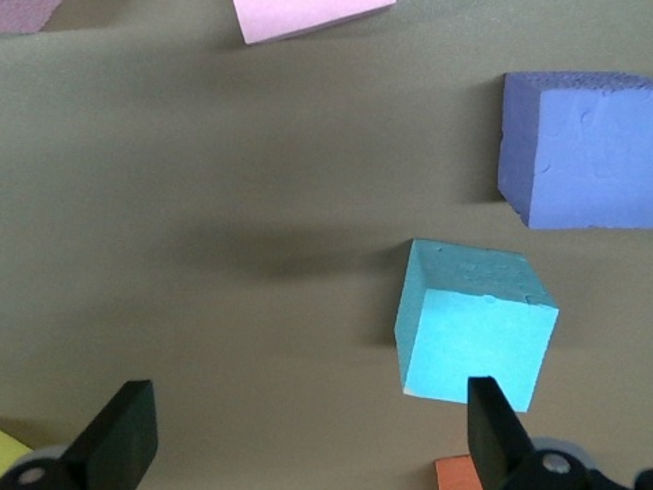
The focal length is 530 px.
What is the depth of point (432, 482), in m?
0.343
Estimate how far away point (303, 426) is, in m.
0.332
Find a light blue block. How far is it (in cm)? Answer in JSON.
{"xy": [475, 335], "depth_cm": 24.2}
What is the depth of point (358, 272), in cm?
29.8
